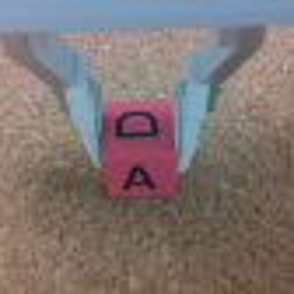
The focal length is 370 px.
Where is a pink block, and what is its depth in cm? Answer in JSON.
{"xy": [141, 155], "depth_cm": 17.3}
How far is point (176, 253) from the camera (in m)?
0.17
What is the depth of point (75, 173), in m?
0.20
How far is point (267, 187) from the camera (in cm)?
19.4
